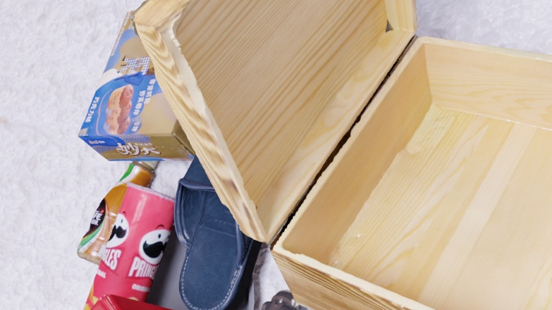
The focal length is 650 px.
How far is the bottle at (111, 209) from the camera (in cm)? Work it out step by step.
Edges: (146, 161), (82, 258)
True size ≈ 15.4 cm
Apparent size = √((146 - 82)² + (258 - 161)²) = 116 px
Distance = focal length · true size / apparent size = 650 · 15.4 / 116 = 86.3 cm
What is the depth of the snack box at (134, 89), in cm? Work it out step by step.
Edges: (128, 13), (191, 159)
True size ≈ 20.5 cm
Apparent size = √((191 - 128)² + (159 - 13)²) = 159 px
Distance = focal length · true size / apparent size = 650 · 20.5 / 159 = 83.8 cm
